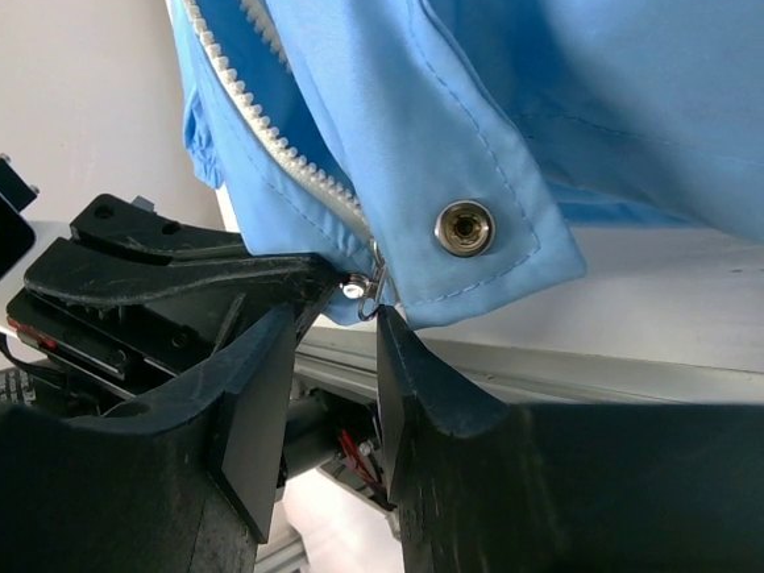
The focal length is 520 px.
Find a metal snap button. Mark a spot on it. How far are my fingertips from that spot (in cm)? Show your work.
Where the fingertips would meet: at (333, 319), depth ≈ 14.9 cm
Metal snap button: at (465, 225), depth ≈ 10.5 cm
Forward = object depth - fingertip depth = 10.5 - 14.9 = -4.4 cm
Right of the fingertips ≈ 2.8 cm
Down from the fingertips ≈ -2.5 cm
Distance = √(forward² + right² + down²) = √((-4.4)² + 2.8² + (-2.5)²) = 5.8 cm
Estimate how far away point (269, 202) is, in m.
0.144
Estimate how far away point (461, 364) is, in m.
0.302
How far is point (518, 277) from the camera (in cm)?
10.6
